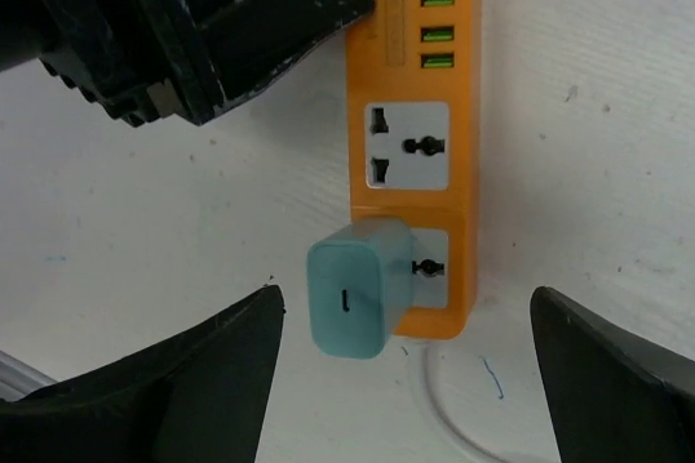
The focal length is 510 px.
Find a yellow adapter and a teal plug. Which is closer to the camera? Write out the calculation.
Yellow adapter: at (414, 56), depth ≈ 19.0 cm
Teal plug: at (358, 268), depth ≈ 16.8 cm
Comparison: 16.8 < 19.0
Closer to the camera: teal plug
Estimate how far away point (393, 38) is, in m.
0.19
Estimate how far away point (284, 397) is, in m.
0.28
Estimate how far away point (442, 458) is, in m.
0.26
